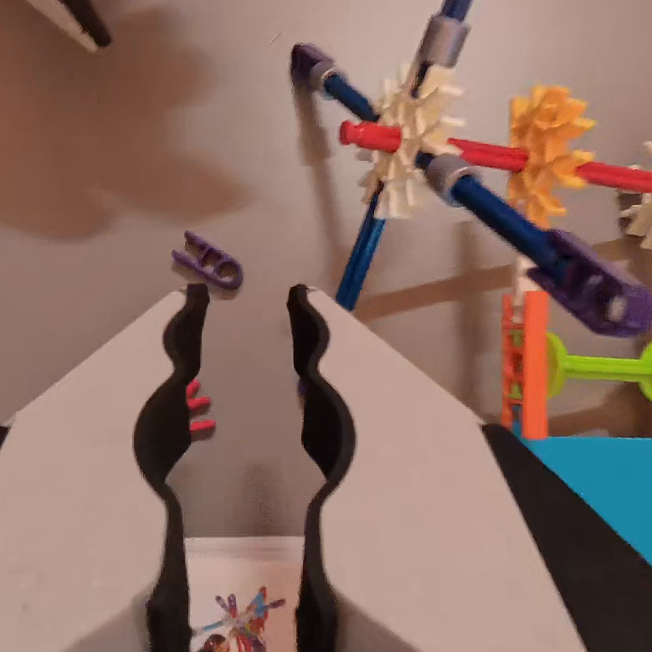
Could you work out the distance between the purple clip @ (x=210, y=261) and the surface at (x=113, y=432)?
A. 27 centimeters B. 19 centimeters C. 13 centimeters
C.
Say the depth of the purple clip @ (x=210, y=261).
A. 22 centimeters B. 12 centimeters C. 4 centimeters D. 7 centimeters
A.
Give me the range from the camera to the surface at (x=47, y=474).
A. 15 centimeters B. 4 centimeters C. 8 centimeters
C.
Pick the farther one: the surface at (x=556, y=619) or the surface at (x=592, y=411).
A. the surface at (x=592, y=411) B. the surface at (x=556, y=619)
A.
